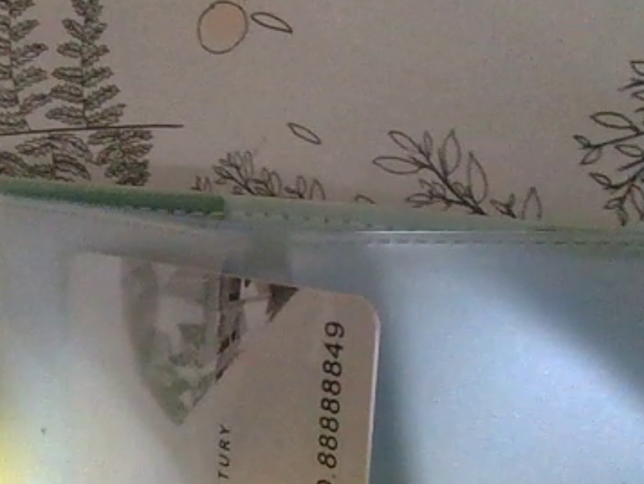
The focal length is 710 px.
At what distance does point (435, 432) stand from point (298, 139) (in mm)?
45

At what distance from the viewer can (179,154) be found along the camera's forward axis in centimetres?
11.2

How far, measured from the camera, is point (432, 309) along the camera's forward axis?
0.298ft

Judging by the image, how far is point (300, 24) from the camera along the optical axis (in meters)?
0.104

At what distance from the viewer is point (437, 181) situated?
0.098 metres

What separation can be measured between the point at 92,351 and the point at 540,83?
0.073 metres

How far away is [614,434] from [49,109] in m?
0.101

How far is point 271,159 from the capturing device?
0.350ft

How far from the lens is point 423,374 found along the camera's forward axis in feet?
0.298

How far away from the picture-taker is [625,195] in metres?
0.090

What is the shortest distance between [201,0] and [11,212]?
0.151ft

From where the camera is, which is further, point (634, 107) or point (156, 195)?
point (156, 195)

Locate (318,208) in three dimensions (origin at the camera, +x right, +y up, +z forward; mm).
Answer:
(-1, 5, 103)

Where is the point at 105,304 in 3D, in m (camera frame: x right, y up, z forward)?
(-0.033, -0.009, 0.103)

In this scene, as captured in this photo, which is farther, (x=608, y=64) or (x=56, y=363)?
(x=56, y=363)

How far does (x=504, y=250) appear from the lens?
0.090 m

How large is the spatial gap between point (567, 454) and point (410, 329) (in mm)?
24

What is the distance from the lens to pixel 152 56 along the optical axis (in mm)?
113

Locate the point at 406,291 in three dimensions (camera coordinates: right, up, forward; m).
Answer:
(0.011, -0.006, 0.091)
